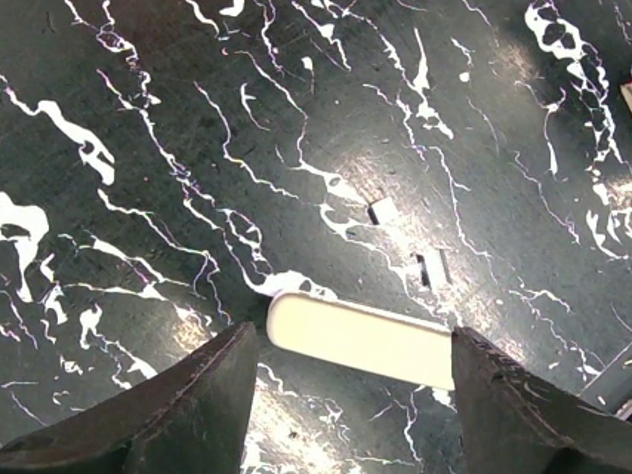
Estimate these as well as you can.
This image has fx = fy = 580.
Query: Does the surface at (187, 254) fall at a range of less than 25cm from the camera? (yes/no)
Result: No
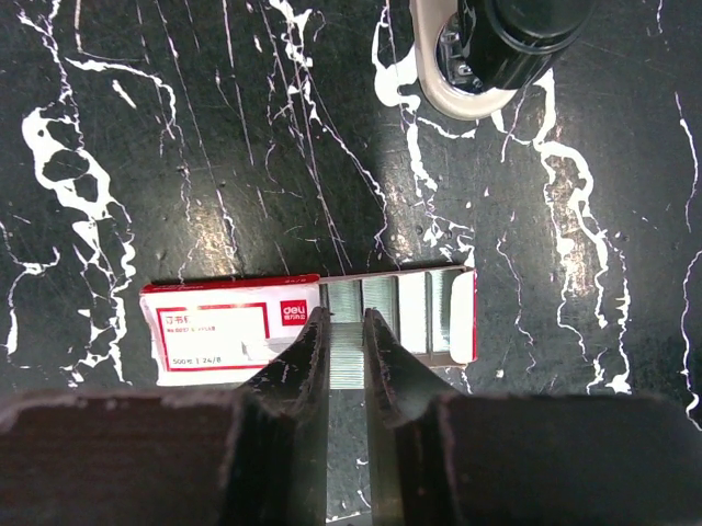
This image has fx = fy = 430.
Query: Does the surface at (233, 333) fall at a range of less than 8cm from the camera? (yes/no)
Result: No
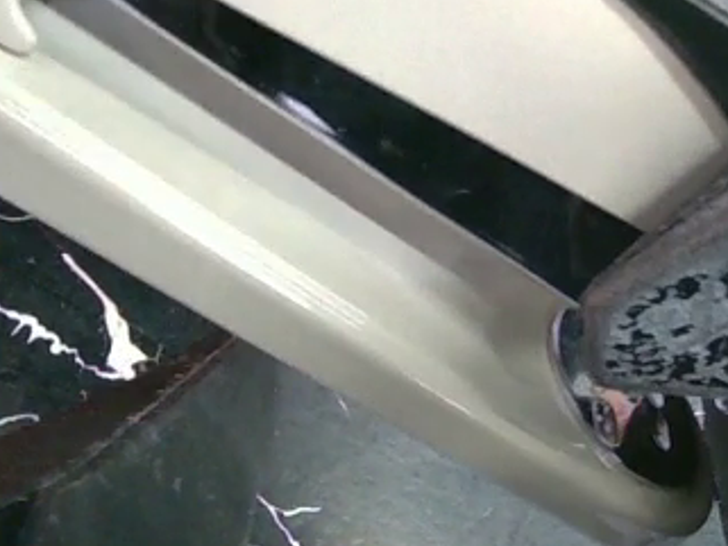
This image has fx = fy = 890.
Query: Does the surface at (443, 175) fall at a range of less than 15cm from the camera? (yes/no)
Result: Yes
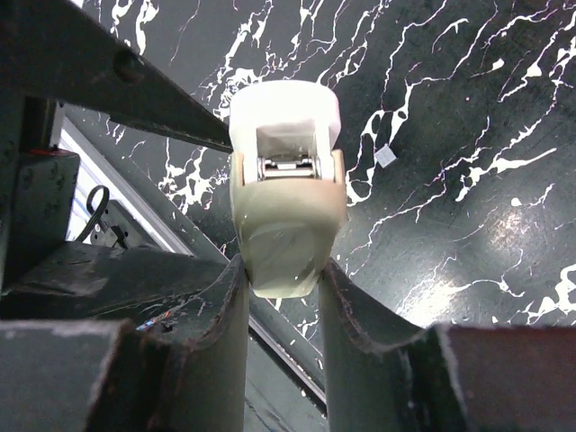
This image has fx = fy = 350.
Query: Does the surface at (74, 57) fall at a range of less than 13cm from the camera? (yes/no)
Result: Yes
